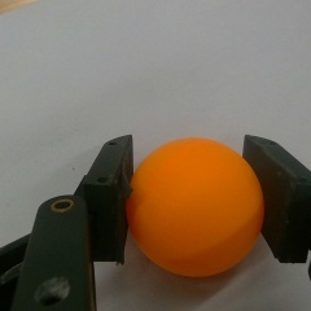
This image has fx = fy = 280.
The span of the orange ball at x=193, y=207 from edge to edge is 3.6 centimetres.
